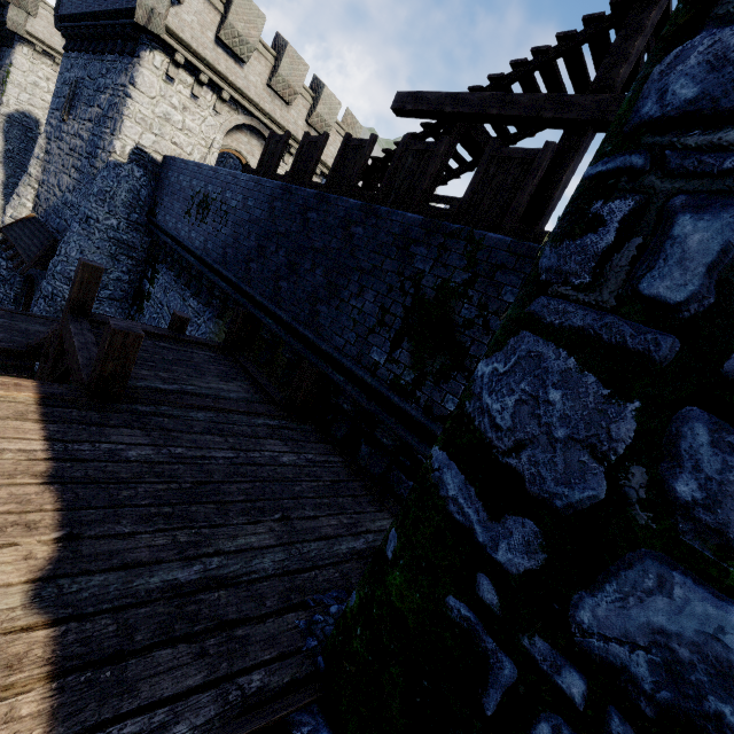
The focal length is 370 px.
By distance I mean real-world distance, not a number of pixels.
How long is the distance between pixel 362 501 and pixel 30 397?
4080 mm

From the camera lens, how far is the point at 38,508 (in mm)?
2889

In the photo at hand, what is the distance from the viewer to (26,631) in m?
2.15

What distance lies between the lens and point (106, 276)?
15.0 metres

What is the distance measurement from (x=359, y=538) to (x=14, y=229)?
76.4 feet

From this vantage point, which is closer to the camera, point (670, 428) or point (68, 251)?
point (670, 428)

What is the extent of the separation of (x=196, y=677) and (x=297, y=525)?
5.76 feet

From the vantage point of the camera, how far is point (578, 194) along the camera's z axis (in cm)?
209

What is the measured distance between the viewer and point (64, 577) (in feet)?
8.23

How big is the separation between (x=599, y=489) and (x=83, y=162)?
2128 cm

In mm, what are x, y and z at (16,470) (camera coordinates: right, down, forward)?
(-2961, 877, 3102)

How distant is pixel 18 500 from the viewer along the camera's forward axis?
9.41ft

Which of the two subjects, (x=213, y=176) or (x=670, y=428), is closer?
(x=670, y=428)

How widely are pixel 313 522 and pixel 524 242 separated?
4114mm

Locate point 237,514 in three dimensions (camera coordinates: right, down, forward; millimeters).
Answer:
(-1333, 1522, 3791)

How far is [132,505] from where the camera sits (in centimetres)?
333

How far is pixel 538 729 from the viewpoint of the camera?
1.64m

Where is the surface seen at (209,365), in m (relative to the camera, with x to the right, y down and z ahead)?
(-3.15, -0.03, 7.32)

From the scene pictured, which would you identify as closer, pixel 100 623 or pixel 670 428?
pixel 670 428

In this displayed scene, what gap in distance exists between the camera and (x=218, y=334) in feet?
33.8

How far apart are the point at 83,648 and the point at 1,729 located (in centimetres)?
44

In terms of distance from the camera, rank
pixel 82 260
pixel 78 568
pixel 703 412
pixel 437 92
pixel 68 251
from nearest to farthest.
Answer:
pixel 703 412, pixel 78 568, pixel 82 260, pixel 437 92, pixel 68 251

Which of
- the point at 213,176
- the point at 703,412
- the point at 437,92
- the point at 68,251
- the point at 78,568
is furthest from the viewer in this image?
the point at 68,251
